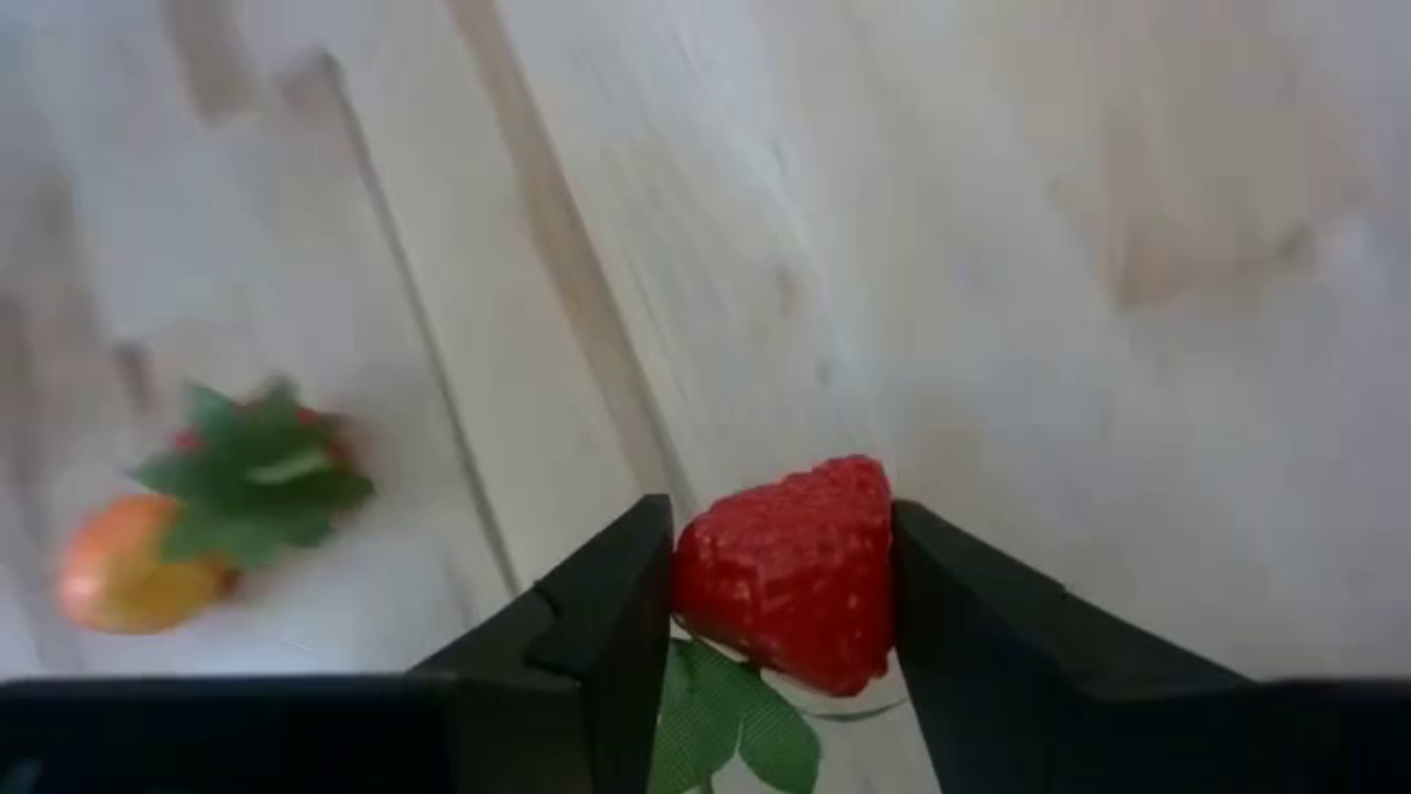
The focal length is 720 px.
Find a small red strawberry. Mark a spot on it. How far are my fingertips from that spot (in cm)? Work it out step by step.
Where the fingertips would meet: at (778, 528), depth: about 11.0 cm
Small red strawberry: at (781, 570), depth: about 9.0 cm
Ahead = object depth - fingertip depth = 9.0 - 11.0 = -2.0 cm
Right of the fingertips: about -0.1 cm
Down from the fingertips: about 0.2 cm
Total distance = sqrt(ahead^2 + right^2 + down^2) = sqrt((-2.0)^2 + (-0.1)^2 + 0.2^2) = 2.0 cm
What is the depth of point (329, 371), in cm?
16.9
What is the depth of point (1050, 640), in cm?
6.4
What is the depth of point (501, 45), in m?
0.166
